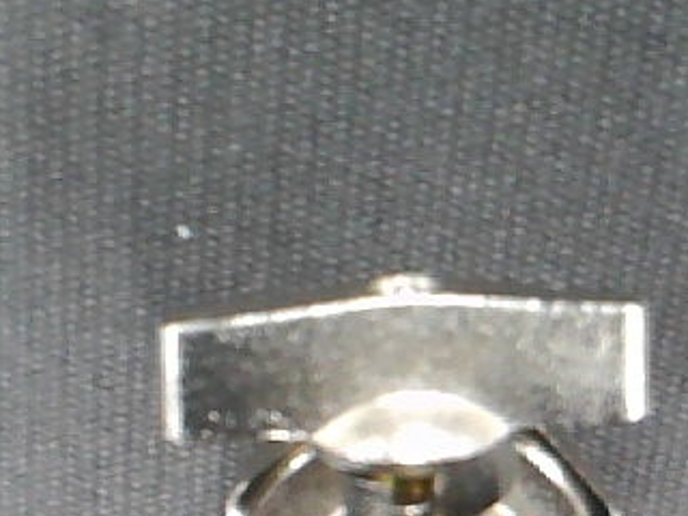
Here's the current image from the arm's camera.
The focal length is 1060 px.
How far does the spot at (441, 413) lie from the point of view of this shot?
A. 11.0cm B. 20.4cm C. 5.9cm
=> A
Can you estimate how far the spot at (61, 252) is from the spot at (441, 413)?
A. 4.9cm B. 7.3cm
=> B
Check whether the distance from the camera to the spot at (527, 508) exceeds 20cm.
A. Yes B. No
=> B
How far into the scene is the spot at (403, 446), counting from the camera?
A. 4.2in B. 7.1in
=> A
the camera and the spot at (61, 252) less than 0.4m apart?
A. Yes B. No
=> A
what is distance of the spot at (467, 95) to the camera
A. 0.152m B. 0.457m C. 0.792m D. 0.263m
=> A
